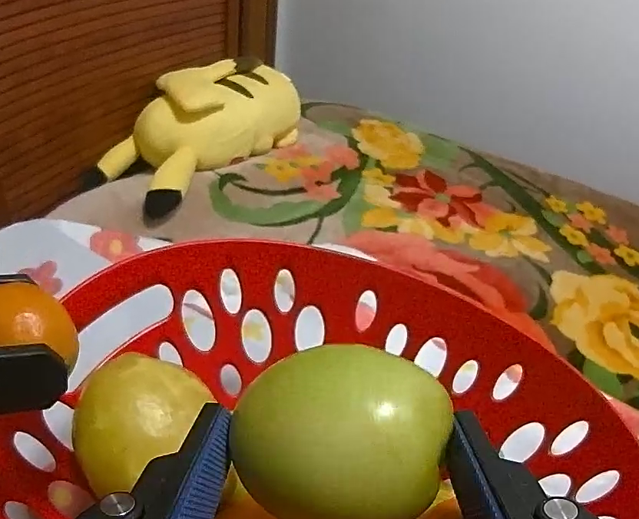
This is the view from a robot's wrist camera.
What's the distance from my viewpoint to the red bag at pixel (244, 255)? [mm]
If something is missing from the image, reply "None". None
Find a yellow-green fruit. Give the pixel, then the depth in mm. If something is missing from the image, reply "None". (140, 424), 144mm
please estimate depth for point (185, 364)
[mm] 218mm.
